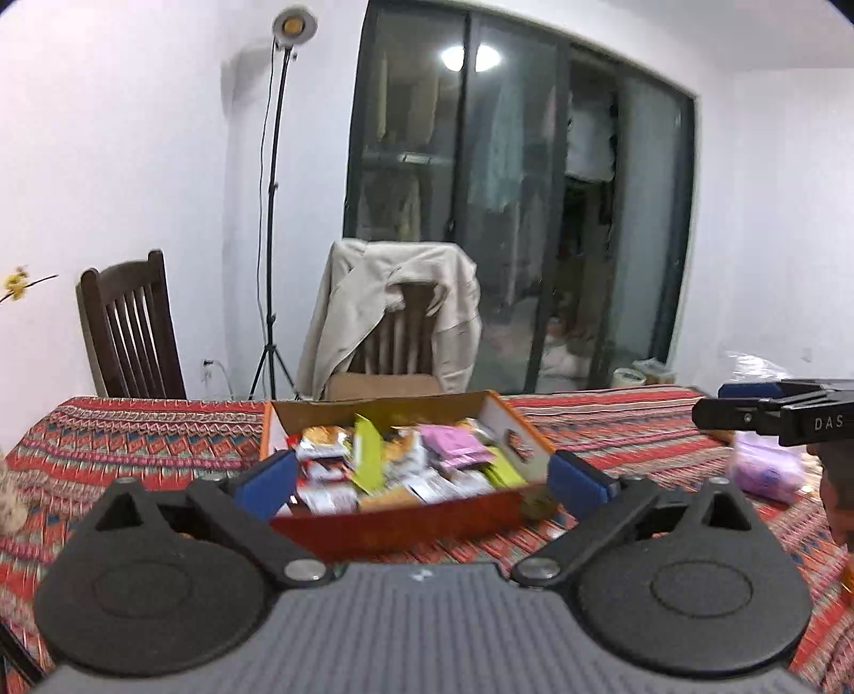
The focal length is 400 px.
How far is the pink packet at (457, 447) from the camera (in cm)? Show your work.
Physical span ≈ 7.9 cm
Endpoints: (424, 445), (487, 449)
Span in pixels = √((487 − 424)² + (449 − 445)²) = 63 px
Distance from the camera = focal length × physical span / span in pixels = 400 × 7.9 / 63 = 50.2 cm
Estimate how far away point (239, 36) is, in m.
1.242
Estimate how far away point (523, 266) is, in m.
2.305
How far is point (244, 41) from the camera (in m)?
1.297
